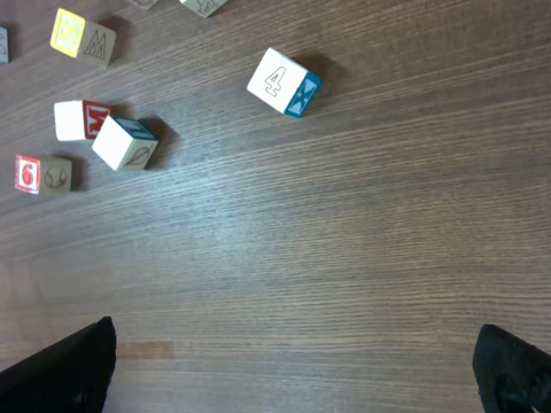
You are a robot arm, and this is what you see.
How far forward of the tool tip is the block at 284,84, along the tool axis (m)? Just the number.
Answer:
0.166
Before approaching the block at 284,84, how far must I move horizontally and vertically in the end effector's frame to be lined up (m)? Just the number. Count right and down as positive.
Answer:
(-0.008, -0.044)
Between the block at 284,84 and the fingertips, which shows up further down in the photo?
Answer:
the fingertips
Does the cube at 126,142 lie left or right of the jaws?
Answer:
left
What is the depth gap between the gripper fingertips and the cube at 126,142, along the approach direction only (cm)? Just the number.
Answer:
19.4
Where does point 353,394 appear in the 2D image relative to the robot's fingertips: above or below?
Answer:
below
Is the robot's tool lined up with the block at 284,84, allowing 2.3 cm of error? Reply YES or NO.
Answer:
NO
